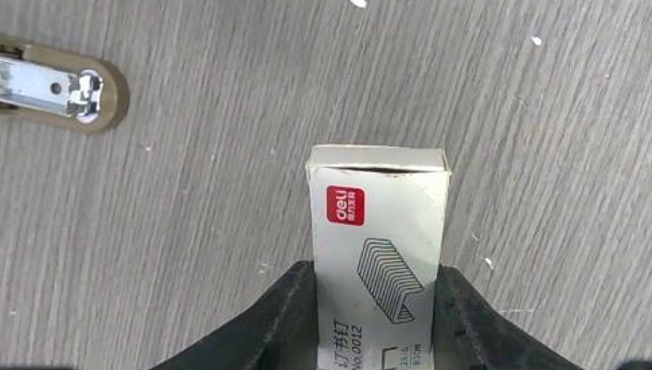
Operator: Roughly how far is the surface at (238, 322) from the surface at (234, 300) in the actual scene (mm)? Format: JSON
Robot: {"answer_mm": 129}
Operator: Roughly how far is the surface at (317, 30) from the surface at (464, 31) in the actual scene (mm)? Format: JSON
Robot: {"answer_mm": 51}
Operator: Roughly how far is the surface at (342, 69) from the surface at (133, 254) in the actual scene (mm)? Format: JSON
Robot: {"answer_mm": 110}
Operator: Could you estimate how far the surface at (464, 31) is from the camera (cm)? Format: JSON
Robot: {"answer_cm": 19.4}
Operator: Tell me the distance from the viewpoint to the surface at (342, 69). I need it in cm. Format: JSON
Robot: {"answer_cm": 20.6}
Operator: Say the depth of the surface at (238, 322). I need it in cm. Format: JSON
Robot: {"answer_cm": 10.4}
